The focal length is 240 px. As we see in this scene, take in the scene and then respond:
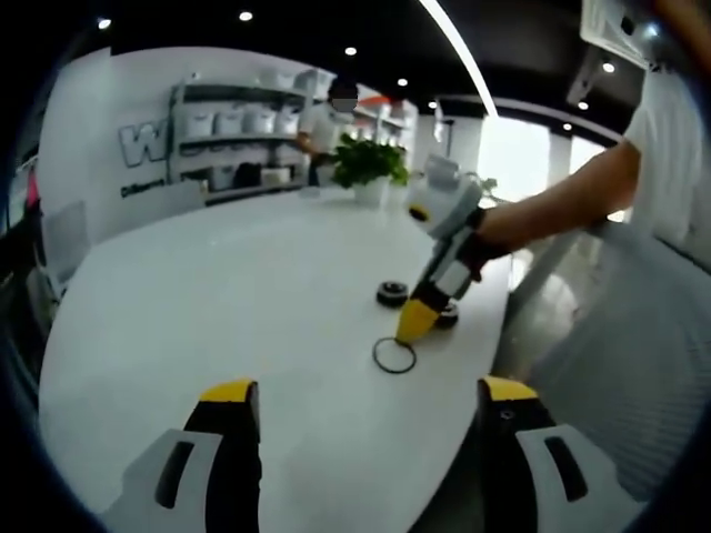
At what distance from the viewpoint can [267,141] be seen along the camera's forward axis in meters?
2.393

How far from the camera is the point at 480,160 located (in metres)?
4.416

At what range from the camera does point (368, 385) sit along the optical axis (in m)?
0.192

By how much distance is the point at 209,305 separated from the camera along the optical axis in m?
0.273

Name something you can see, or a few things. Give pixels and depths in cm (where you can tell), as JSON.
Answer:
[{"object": "rubber ring", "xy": [394, 355]}, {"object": "table", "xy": [223, 289], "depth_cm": 31.3}]

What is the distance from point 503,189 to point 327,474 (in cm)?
555.5

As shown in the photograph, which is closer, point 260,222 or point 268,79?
point 260,222

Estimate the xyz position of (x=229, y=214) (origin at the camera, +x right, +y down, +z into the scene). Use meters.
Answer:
(-0.492, -0.212, 0.755)

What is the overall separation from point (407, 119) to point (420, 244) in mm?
4849

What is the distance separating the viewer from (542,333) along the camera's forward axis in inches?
8.89

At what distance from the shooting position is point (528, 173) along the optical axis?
3.851 m

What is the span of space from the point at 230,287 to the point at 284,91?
8.262 feet

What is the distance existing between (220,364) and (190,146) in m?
2.399

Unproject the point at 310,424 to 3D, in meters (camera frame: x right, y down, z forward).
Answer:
(-0.040, 0.118, 0.152)

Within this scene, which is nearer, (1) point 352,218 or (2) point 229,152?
(1) point 352,218

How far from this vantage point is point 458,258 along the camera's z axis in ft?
0.685

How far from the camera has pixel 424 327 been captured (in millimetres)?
224

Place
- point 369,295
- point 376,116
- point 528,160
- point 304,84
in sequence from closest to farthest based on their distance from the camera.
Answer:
point 369,295 < point 304,84 < point 376,116 < point 528,160
